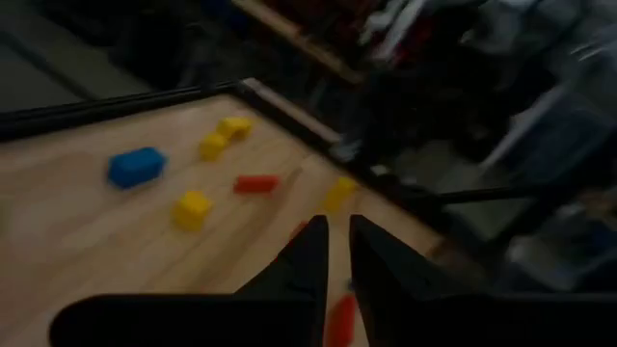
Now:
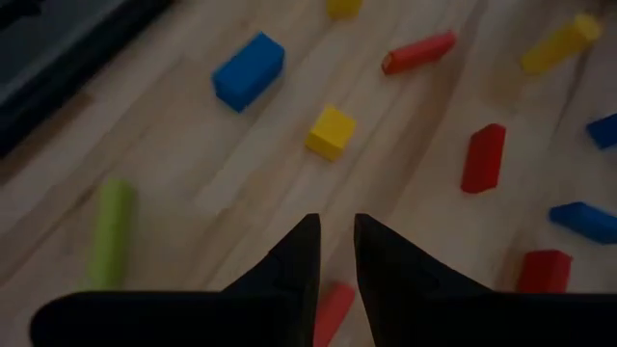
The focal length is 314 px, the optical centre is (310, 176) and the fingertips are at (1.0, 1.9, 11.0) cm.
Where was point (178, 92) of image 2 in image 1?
[76, 168]
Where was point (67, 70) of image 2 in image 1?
out of view
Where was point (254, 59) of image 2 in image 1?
[145, 155]
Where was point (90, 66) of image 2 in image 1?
[10, 133]
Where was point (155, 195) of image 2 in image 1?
[22, 231]
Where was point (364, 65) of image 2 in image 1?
[219, 185]
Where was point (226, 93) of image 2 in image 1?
[117, 170]
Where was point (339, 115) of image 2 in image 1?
[201, 195]
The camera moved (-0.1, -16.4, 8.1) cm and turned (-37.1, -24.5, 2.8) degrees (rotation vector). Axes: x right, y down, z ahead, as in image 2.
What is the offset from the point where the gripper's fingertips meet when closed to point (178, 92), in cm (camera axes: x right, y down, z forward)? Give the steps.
In image 1: (76, 168)
Lens distortion: small
Without the rotation = (76, 168) rotated by (37.1, 24.5, -2.8) degrees = (211, -38)
Parallax in y = -38 - 92 = -130 px
Pixels from centre = -38 - 176 = -214 px
Depth = (focal length * move down - pixels from centre * move ahead) / parallax = (314 * (-16.4) - (-214) * 8.1) / (-130) = (-5149.6 - (-1733.4)) / (-130) = -3416.2 / (-130) = 26.3 cm
Right of the camera = (x - centre x) * depth / focal length = (178 - 310) * 26.3 / 314 = -11.1 cm
Down from the camera = (y - centre y) * depth / focal length = (92 - 176) * 26.3 / 314 = -7.0 cm
Offset = (right, down, depth) - fingertips = (-11.1, -7.0, 26.3) - (1.0, 1.9, 11.0) = (-12.1, -8.9, 15.3) cm
Between the fingers? no
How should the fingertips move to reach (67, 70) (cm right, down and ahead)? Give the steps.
In image 1: out of view, so can't triangulate
Estimated depth ≈ 24.2 cm
Right of the camera ≈ -19.0 cm
Down from the camera ≈ -8.3 cm
Offset = (right, down, depth) - fingertips = (-19.0, -8.3, 24.2) - (1.0, 1.9, 11.0) = (-20.0, -10.2, 13.2) cm
Between the fingers? no
